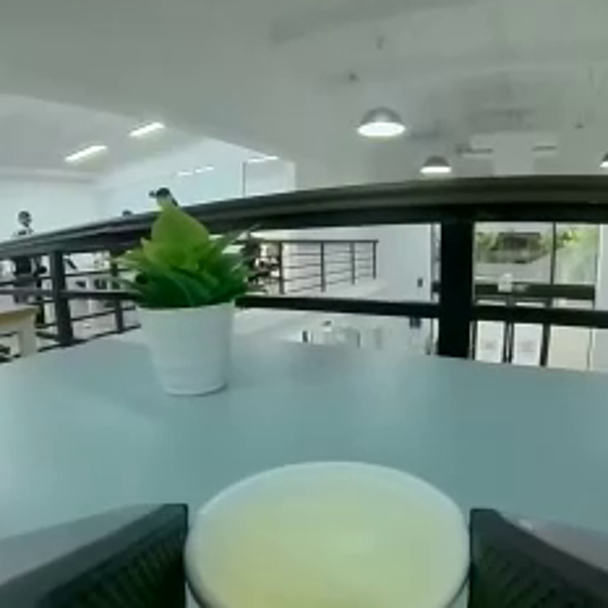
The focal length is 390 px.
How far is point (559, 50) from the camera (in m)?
3.899
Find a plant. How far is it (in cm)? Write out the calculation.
Pixel: (183, 264)
Edges: (147, 240), (225, 302)
Apparent size = sqrt((225 - 147)^2 + (302 - 240)^2) = 100 px
True size: about 10.5 cm
Distance = focal length * true size / apparent size = 390 * 10.5 / 100 = 41.0 cm
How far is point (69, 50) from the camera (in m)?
2.622
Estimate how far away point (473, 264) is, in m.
0.695
